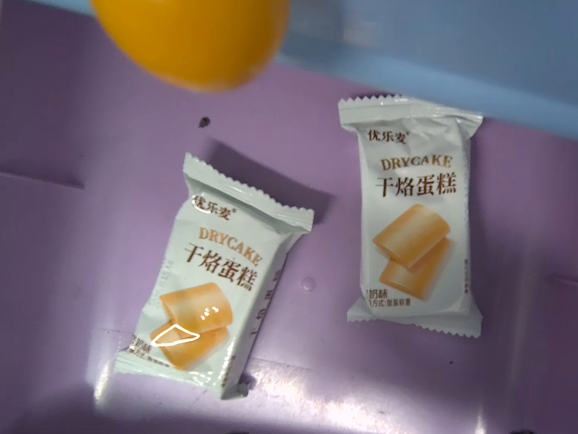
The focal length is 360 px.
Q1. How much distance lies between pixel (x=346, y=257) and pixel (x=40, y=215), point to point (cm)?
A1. 11.6 cm

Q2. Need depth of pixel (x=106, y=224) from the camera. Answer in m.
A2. 0.182 m

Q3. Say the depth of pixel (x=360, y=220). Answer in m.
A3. 0.159 m

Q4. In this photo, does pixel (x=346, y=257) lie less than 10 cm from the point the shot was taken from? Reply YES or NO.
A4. NO

